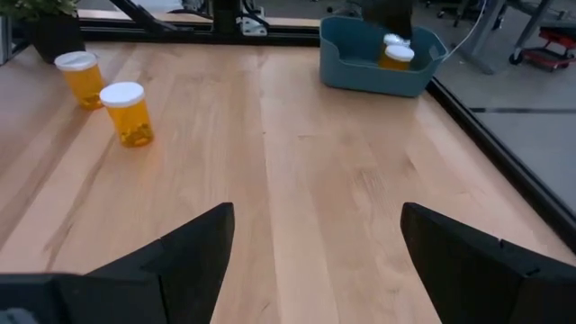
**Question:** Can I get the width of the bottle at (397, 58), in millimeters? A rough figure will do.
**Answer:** 47 millimeters

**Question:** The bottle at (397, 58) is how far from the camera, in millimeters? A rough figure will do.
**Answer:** 460 millimeters

